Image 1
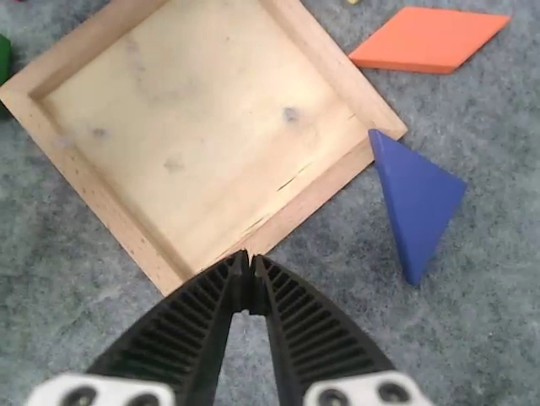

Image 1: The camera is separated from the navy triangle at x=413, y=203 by 16.1 cm.
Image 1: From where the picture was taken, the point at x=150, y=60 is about 17.1 cm away.
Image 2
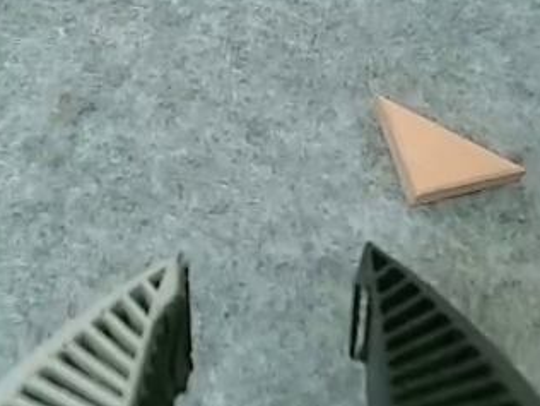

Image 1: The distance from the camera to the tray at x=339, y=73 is 17.0 cm.
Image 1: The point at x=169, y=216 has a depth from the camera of 16.7 cm.
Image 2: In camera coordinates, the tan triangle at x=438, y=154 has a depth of 22.4 cm.
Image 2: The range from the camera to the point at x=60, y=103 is 22.4 cm.
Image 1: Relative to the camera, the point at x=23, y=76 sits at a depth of 16.4 cm.
